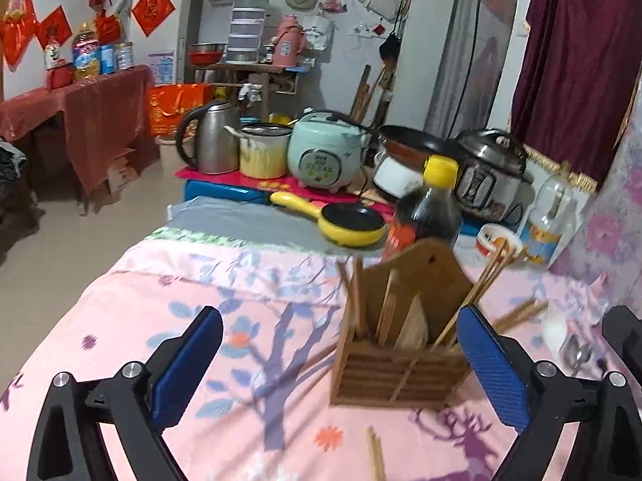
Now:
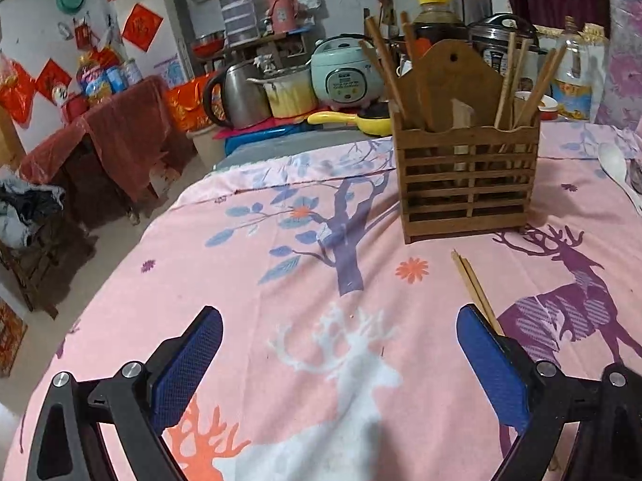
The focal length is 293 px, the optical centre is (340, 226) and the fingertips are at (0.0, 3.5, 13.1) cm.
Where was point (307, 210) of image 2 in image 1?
[246, 338]
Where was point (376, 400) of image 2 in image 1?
out of view
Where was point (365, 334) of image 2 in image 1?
out of view
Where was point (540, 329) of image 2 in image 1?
out of view
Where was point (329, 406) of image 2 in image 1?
out of view
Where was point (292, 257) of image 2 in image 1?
[225, 398]
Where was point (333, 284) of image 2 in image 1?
[259, 438]
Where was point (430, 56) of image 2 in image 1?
[409, 255]
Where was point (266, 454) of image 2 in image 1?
out of view
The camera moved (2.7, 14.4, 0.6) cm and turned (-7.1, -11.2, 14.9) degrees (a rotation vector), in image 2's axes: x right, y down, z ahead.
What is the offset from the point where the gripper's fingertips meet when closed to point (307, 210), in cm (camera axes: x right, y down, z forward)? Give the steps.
Same point in image 1: (246, 338)
Lens distortion: too large to triangulate
Depth ≈ 38.1 cm
Right of the camera = (x - centre x) · depth / focal length = (307 - 340) · 38.1 / 293 = -4.3 cm
Down from the camera = (y - centre y) · depth / focal length = (210 - 226) · 38.1 / 293 = -2.1 cm
From the fingertips = (right, down, depth) - fingertips = (-4.3, -2.1, 38.1) - (0.0, 3.5, 13.1) = (-4.3, -5.6, 25.0) cm
Between the fingers? no
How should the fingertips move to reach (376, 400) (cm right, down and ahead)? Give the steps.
Same point in image 1: out of view, so can't triangulate
Depth ≈ 16.8 cm
Right of the camera ≈ 2.4 cm
Down from the camera ≈ 11.5 cm
From the fingertips = (right, down, depth) - fingertips = (2.4, 11.5, 16.8) - (0.0, 3.5, 13.1) = (2.4, 8.0, 3.7) cm
Between the fingers? no
